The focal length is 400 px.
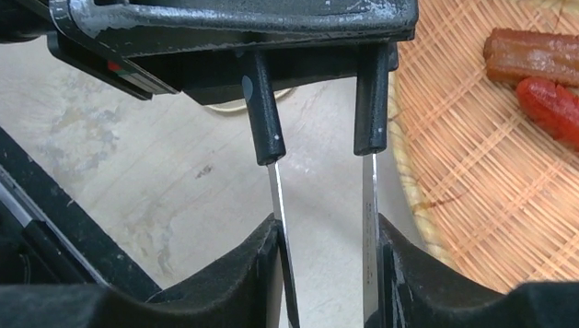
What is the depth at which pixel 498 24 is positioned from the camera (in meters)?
0.256

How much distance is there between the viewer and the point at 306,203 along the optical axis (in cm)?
29.8

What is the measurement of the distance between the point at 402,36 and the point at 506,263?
0.175m

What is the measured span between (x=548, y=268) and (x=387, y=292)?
0.548 feet

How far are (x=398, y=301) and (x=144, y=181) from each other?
0.306 meters

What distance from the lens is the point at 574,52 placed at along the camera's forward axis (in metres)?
0.228

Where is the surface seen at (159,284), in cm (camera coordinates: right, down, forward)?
(-10.0, 9.4, 32.3)

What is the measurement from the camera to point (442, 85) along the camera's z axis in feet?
0.864

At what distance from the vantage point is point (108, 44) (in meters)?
0.103

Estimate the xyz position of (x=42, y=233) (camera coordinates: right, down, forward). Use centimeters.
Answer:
(-21.5, 6.1, 37.2)

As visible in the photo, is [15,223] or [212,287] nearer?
[212,287]

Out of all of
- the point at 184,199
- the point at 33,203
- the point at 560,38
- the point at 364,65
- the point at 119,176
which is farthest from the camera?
the point at 33,203

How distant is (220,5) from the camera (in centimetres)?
10.6

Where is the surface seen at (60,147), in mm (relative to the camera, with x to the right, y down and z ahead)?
(-215, -15, 401)

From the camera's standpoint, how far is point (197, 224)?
1.071 ft

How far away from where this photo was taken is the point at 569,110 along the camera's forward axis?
22.0 centimetres

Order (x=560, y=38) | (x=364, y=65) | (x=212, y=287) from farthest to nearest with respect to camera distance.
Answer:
(x=560, y=38) → (x=364, y=65) → (x=212, y=287)

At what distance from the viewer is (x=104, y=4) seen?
97 mm

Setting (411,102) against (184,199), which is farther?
(184,199)

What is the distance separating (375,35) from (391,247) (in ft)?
0.188

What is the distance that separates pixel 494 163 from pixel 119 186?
1.000 feet

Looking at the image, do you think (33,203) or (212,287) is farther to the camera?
(33,203)

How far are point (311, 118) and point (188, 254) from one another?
14.4cm
